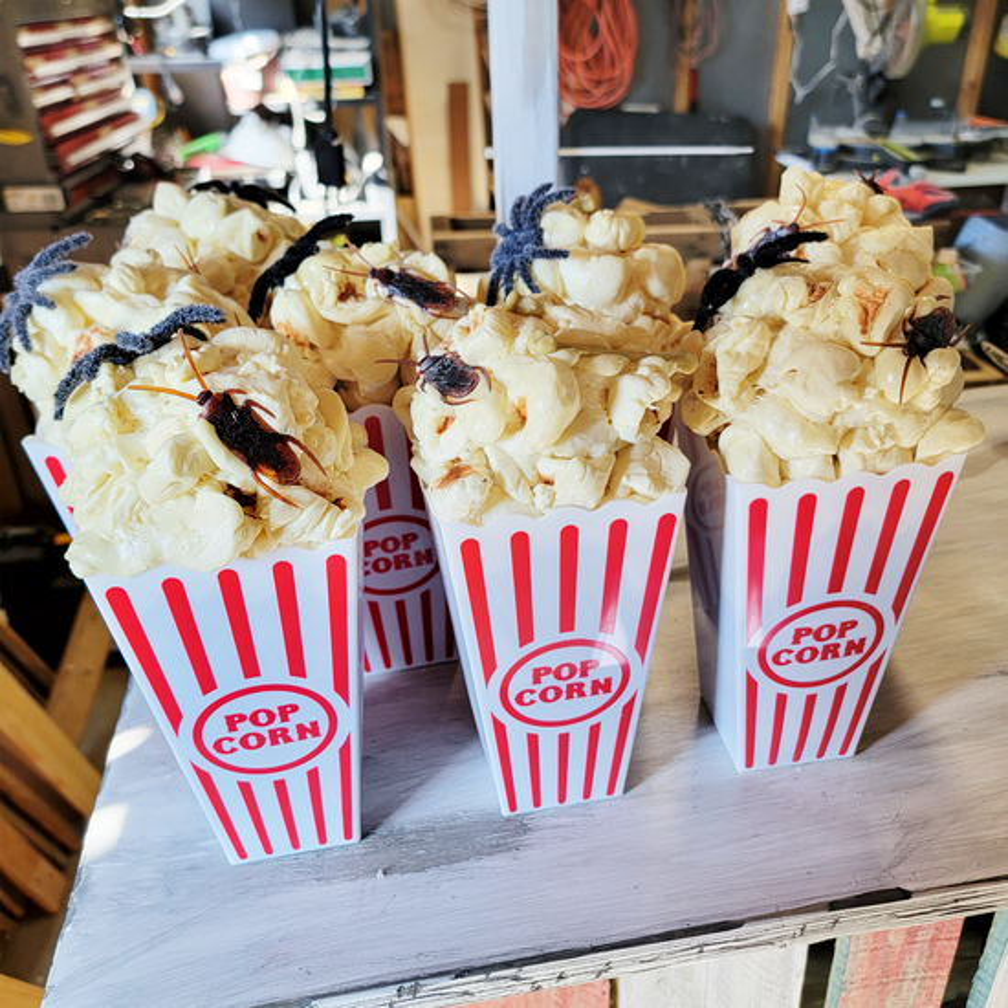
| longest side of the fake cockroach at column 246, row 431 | 2.5 inches |
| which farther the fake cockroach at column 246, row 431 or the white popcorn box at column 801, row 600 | the white popcorn box |
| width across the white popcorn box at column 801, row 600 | 3.5 inches |
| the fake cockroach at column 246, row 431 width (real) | 0.7 inches |
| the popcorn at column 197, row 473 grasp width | 4.3 inches |
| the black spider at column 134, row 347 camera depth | 18.3 inches |
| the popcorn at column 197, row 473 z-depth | 17.3 inches |
